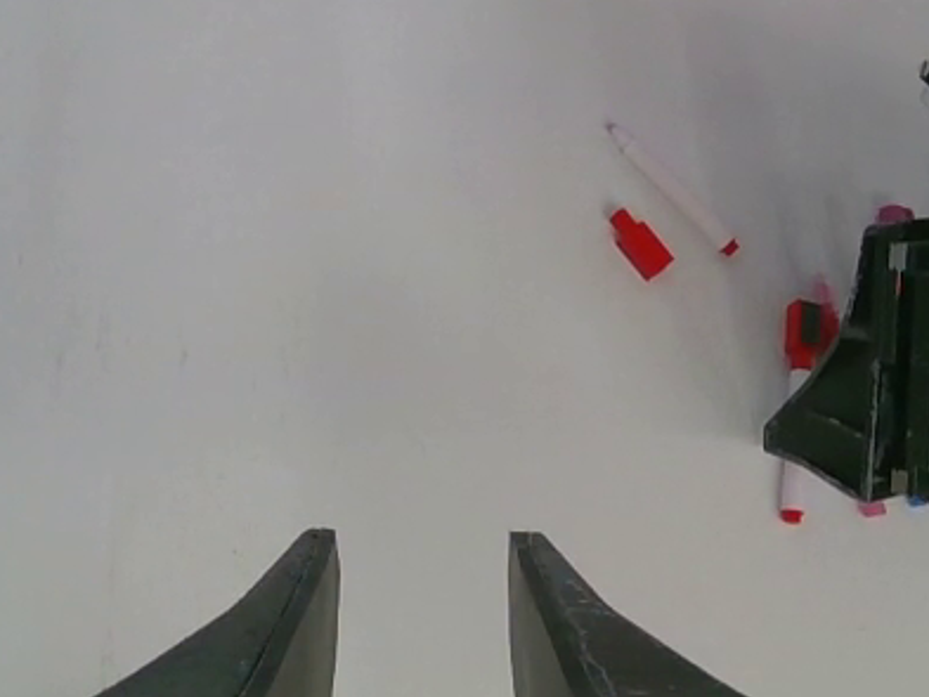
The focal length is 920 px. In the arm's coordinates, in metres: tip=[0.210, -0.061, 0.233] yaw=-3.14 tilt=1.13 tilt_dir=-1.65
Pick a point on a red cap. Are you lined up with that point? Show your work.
Red cap: pixel (637, 237)
Where the gripper would land if lowered straight down: (326, 623)
Offset right in the picture ≈ 0.136 m
Offset up in the picture ≈ 0.173 m
Picture right, in the arm's axes = (cos(yaw), sin(yaw)) = (cos(-3.14), sin(-3.14)) = (-1.000, -0.002)
Picture up, in the arm's axes = (-sin(yaw), cos(yaw)) = (0.002, -1.000)
Move = offset right · picture right + offset up · picture up = 0.136 · (-1.000, -0.002) + 0.173 · (0.002, -1.000) = (-0.136, -0.173) m
Target = tip + move = (0.210, -0.061) + (-0.136, -0.173) = (0.074, -0.234) m
Length of the move = √((-0.136)² + (-0.173)²) = 0.220 m
Lined up (within 0.02 m)? 0.220 ≥ 0.02, so no
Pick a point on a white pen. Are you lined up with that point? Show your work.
White pen: pixel (663, 178)
Where the gripper would land if lowered straight down: (326, 623)
Offset right in the picture ≈ 0.153 m
Offset up in the picture ≈ 0.207 m
Picture right, in the arm's axes = (cos(yaw), sin(yaw)) = (cos(-3.14), sin(-3.14)) = (-1.000, -0.002)
Picture up, in the arm's axes = (-sin(yaw), cos(yaw)) = (0.002, -1.000)
Move = offset right · picture right + offset up · picture up = 0.153 · (-1.000, -0.002) + 0.207 · (0.002, -1.000) = (-0.153, -0.207) m
Target = tip + move = (0.210, -0.061) + (-0.153, -0.207) = (0.057, -0.268) m
Length of the move = √((-0.153)² + (-0.207)²) = 0.257 m
Lined up (within 0.02 m)? 0.257 ≥ 0.02, so no
